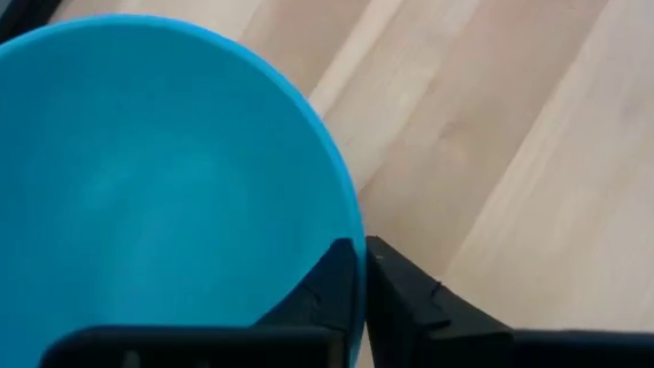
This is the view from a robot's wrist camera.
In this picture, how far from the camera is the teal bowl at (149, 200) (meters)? About 0.142 m.
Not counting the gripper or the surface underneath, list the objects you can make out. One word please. bowl
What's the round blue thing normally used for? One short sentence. It's normally used to hold or serve food.
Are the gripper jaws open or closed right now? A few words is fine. closed on a rim
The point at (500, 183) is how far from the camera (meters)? Roughly 0.166 m.
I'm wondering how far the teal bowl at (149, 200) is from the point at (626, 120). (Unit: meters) Straight line: 0.204 m.
